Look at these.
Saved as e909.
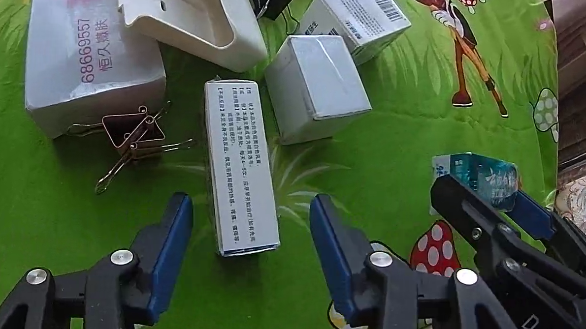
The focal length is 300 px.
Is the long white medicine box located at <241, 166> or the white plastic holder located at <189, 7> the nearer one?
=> long white medicine box
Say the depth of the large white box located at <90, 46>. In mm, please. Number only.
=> 120
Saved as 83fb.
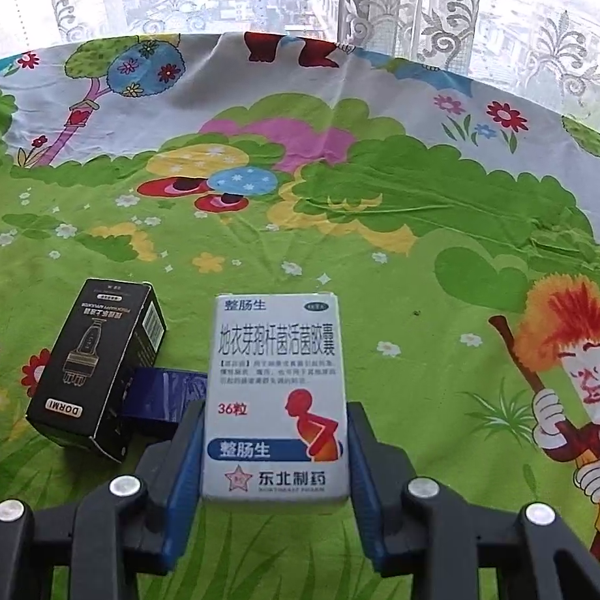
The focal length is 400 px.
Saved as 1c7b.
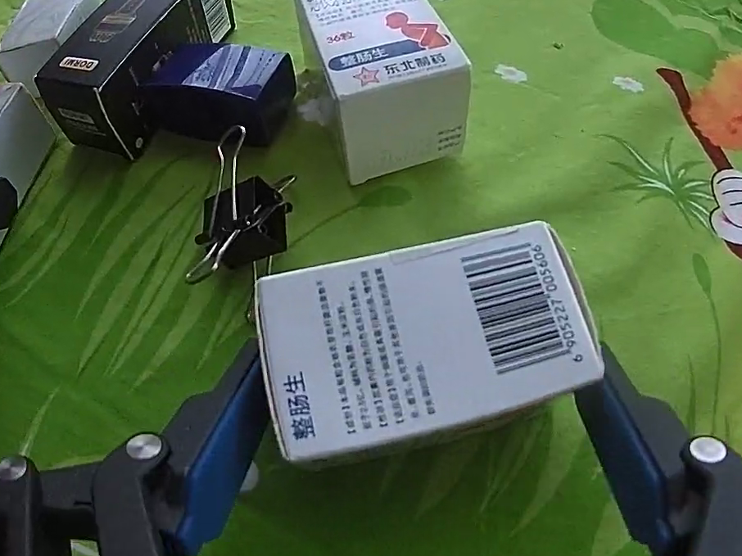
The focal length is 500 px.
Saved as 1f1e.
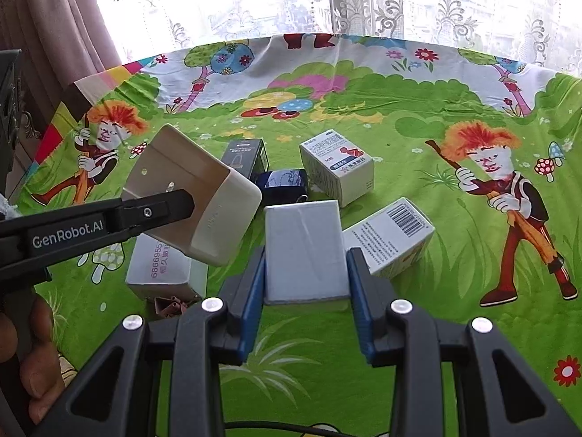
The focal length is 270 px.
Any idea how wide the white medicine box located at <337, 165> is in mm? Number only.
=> 54
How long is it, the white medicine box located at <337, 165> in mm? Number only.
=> 80
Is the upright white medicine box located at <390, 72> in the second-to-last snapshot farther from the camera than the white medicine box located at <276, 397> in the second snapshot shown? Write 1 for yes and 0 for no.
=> 1
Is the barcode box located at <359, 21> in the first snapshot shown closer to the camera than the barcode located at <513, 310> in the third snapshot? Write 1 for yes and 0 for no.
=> 0
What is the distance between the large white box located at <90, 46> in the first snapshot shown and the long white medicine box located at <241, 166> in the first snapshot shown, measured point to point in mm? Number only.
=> 85
